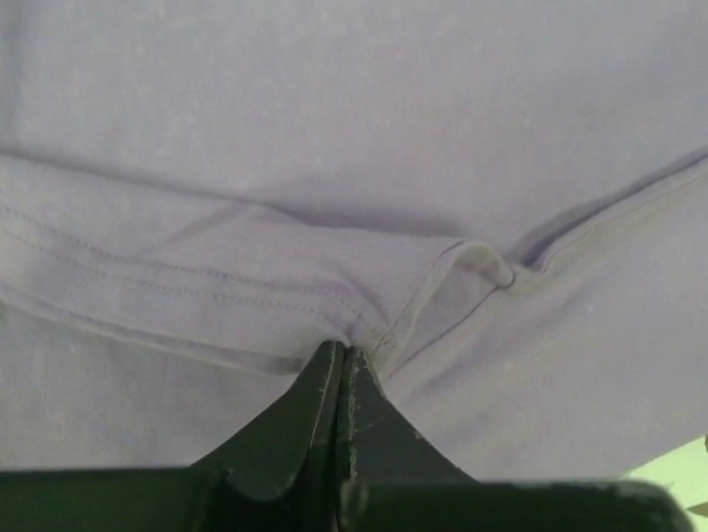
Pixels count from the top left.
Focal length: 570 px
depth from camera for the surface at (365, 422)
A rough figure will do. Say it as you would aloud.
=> Nine centimetres.
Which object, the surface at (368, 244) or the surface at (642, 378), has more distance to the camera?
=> The surface at (642, 378).
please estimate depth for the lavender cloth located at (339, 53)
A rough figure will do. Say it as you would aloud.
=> Eighteen centimetres.
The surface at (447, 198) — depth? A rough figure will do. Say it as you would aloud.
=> Nineteen centimetres.
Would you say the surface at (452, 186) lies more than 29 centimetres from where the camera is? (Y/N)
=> N.
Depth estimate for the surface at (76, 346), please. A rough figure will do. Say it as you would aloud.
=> Nineteen centimetres.
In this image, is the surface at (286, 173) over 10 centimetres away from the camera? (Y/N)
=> Y.
